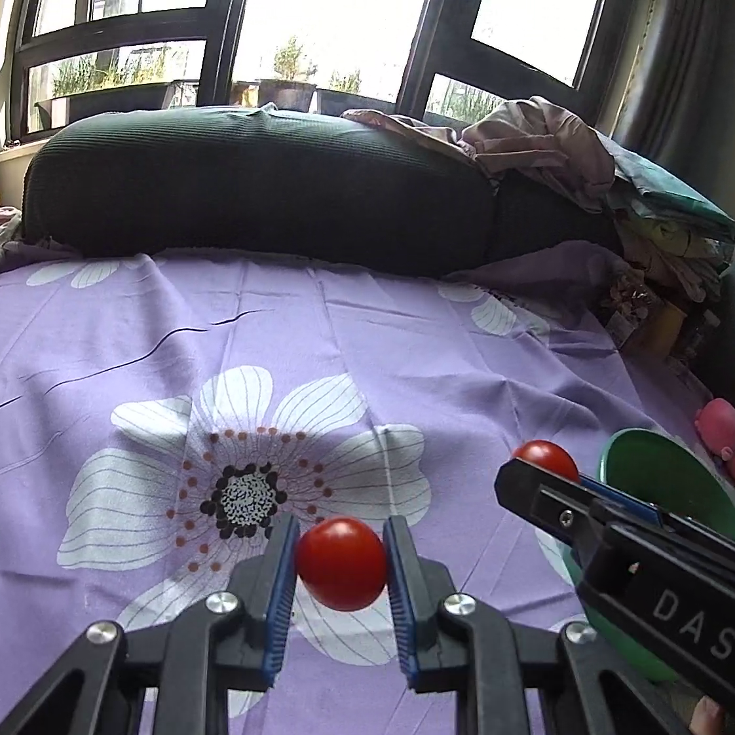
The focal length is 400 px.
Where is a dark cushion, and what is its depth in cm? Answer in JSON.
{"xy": [251, 183], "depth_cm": 45.3}
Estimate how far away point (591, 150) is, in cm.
42.4
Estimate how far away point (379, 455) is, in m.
0.258
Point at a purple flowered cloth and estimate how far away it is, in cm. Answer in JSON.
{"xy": [148, 366], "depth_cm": 30.5}
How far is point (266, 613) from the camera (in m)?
0.077
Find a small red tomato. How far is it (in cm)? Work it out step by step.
Position in the image: (341, 564)
Edge pixels: (305, 587), (381, 542)
Size in the image = √((381 - 305)² + (587 - 542)²) = 88 px
True size ≈ 2.4 cm
Distance from the camera = focal length × true size / size in the image = 400 × 2.4 / 88 = 10.9 cm
